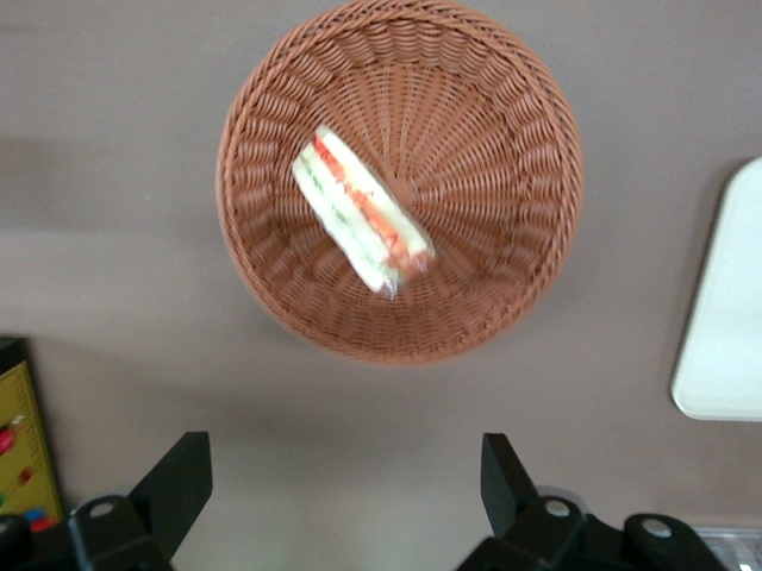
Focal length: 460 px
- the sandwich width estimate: 5.2 centimeters.
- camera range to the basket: 36.3 centimeters.
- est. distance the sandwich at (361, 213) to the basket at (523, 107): 15.8 centimeters.
